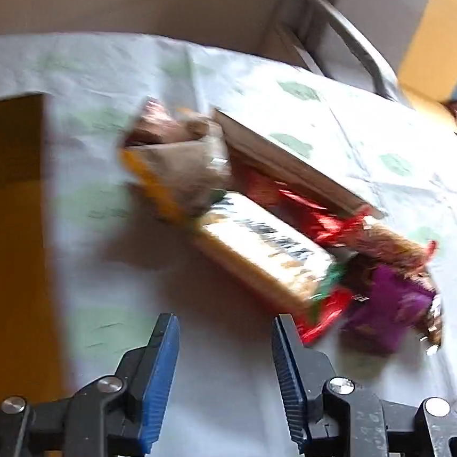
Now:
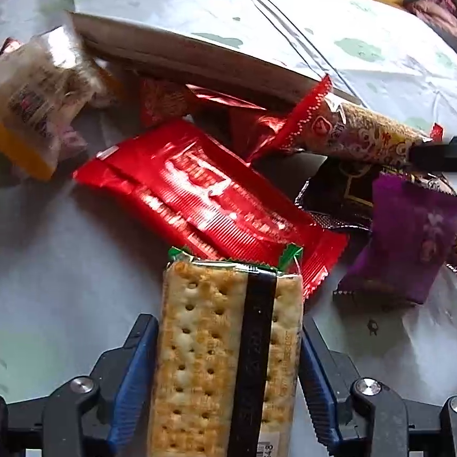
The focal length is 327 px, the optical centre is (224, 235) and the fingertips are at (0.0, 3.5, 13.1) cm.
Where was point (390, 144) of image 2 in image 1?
[397, 252]
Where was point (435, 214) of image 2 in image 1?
[411, 295]
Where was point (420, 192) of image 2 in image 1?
[405, 280]
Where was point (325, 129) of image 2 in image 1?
[360, 237]
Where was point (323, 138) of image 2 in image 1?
[357, 242]
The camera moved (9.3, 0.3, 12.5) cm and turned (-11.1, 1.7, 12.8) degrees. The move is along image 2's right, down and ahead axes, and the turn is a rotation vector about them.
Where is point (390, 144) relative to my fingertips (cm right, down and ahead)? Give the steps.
Same point in image 1: (397, 252)
Lens distortion: too large to triangulate
Depth ≈ 13.6 cm
Right of the camera ≈ 7.9 cm
Down from the camera ≈ -4.3 cm
From the fingertips = (right, down, depth) - fingertips = (7.9, -4.3, 13.6) - (0.0, 3.5, 13.1) = (7.9, -7.8, 0.5) cm
Between the fingers? no
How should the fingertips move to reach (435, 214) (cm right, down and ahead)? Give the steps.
Same point in image 1: (411, 295)
Lens distortion: too large to triangulate
Depth ≈ 11.7 cm
Right of the camera ≈ 8.9 cm
Down from the camera ≈ -0.9 cm
From the fingertips = (right, down, depth) - fingertips = (8.9, -0.9, 11.7) - (0.0, 3.5, 13.1) = (8.9, -4.4, -1.4) cm
Between the fingers? no
